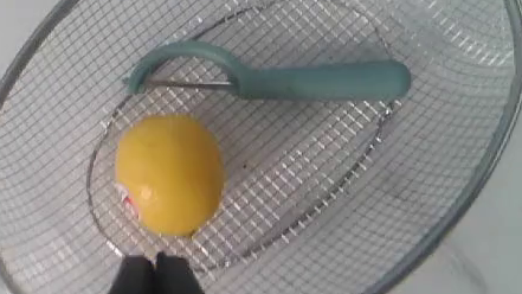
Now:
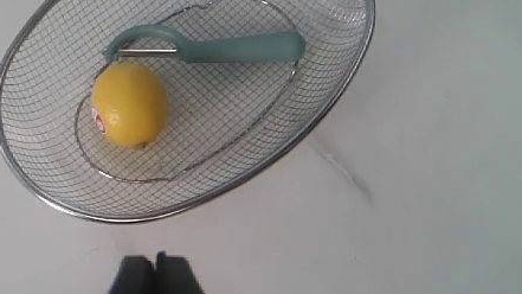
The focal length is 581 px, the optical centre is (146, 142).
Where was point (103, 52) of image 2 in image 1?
[124, 80]
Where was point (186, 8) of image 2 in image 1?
[238, 13]
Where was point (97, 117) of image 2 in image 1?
[126, 198]
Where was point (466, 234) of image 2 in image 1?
out of view
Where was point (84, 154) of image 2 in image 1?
[102, 232]
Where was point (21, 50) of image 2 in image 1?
[11, 95]
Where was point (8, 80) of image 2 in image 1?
out of view
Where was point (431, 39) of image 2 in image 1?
out of view
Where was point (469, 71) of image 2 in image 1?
out of view
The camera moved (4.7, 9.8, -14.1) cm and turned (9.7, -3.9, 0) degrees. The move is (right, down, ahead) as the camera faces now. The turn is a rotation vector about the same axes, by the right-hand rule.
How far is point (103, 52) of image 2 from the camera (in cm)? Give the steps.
Same point in image 1: (124, 80)
Lens distortion: small
With the camera's turn undone = (124, 80) rotated by (-9.7, 3.9, 0) degrees = (164, 179)
Parallax in y = 179 - 52 = 127 px
Pixels from centre = 179 - 142 = 37 px
Depth = (focal length * move down - pixels from centre * move ahead) / parallax = (581 * 9.8 - 37 * (-14.1)) / 127 = (5693.8 - (-521.7)) / 127 = 6215.5 / 127 = 48.9 cm
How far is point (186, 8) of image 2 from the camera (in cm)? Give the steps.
Same point in image 1: (238, 13)
Lens distortion: small
With the camera's turn undone = (238, 13) rotated by (-9.7, 3.9, 0) degrees = (277, 112)
Parallax in y = 112 - 8 = 104 px
Pixels from centre = 112 - 142 = -30 px
Depth = (focal length * move down - pixels from centre * move ahead) / parallax = (581 * 9.8 - (-30) * (-14.1)) / 104 = (5693.8 - 423) / 104 = 5270.8 / 104 = 50.7 cm
